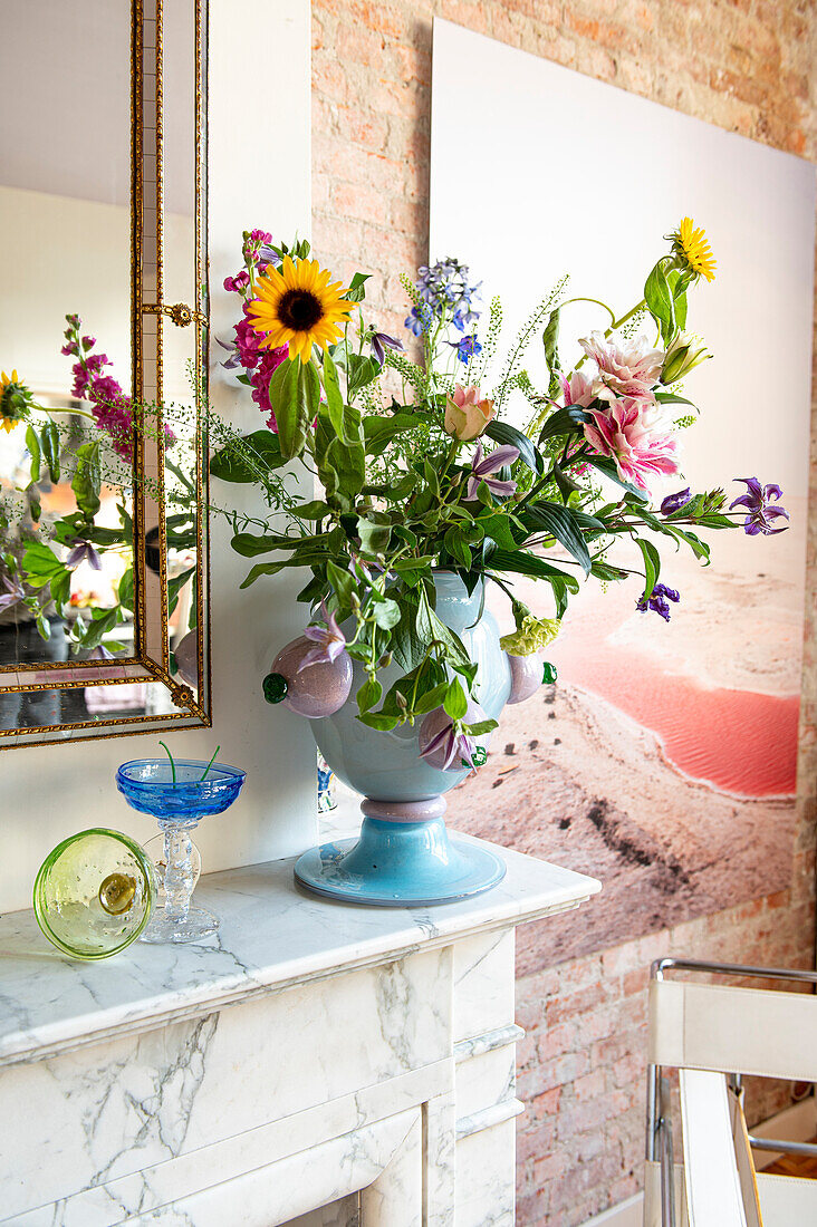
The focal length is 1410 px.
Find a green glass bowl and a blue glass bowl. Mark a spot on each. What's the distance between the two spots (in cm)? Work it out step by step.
Green glass bowl: at (95, 894), depth ≈ 149.5 cm
Blue glass bowl: at (181, 793), depth ≈ 155.9 cm
Offset across the image ≈ 12.7 cm
Depth offset = 155.9 − 149.5 = 6.4 cm
Straight-line distance = √(offset across the image² + depth offset²) = √(12.7² + 6.4²) = 14.2 cm
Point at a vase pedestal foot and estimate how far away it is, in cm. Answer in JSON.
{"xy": [401, 860], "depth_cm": 169.9}
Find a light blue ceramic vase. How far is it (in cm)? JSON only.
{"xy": [409, 785], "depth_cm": 167.1}
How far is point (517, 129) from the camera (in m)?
2.40
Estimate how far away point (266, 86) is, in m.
1.79
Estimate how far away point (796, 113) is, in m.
2.99
